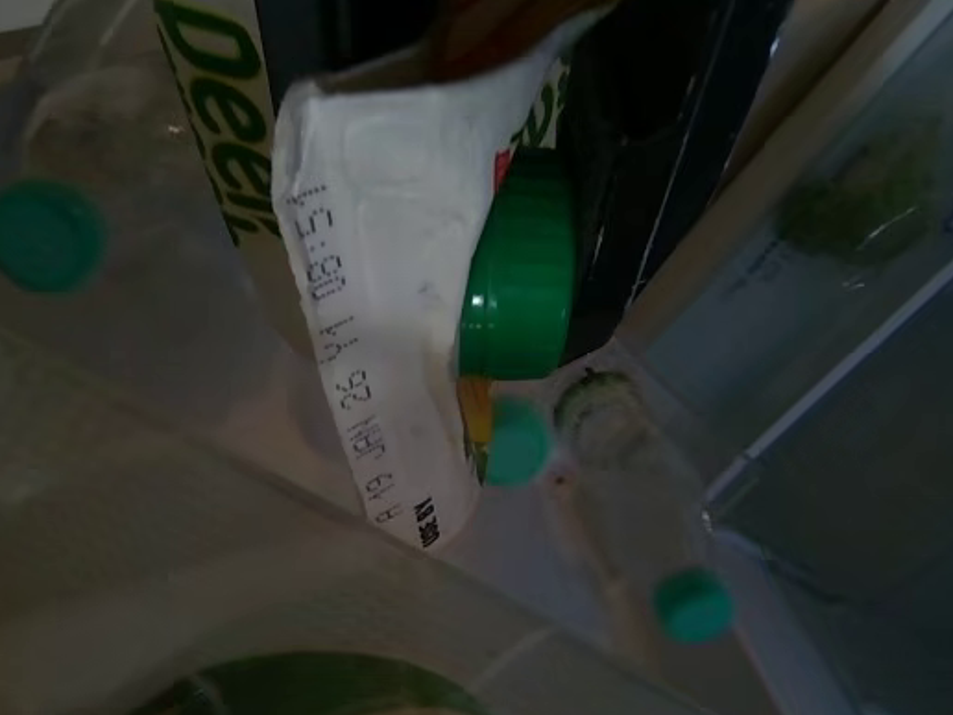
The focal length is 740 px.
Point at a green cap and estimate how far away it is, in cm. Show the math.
Position in the image: (514, 322)
Edges: (506, 379), (541, 151)
Size in the image = sqrt((541 - 506)^2 + (379 - 151)^2) = 231 px
True size ≈ 2.4 cm
Depth = focal length * true size / size in the image = 740 * 2.4 / 231 = 7.7 cm
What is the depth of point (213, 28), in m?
0.07
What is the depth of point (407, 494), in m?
0.08
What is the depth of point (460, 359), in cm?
7.8
